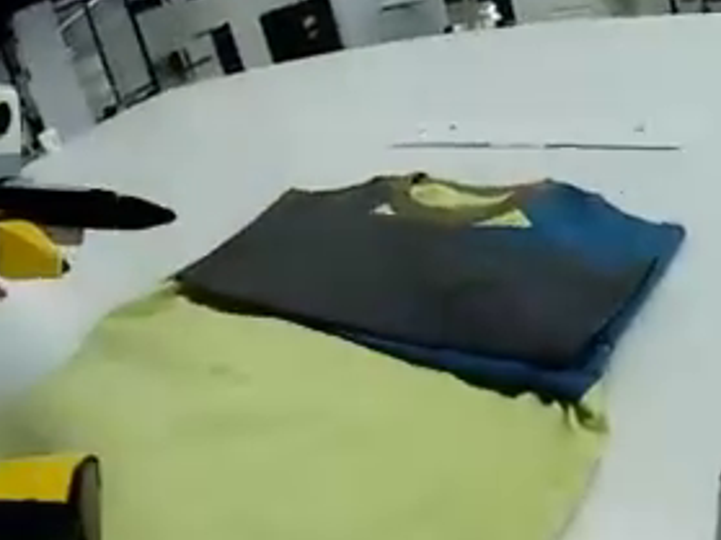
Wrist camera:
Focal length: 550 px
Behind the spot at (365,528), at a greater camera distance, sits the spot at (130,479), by 2 in.
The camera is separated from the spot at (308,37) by 104 in.
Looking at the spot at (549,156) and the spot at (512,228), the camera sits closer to the spot at (512,228).
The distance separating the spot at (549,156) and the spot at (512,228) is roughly 5 in.
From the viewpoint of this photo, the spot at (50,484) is 4 in away.
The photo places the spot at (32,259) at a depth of 9 in.
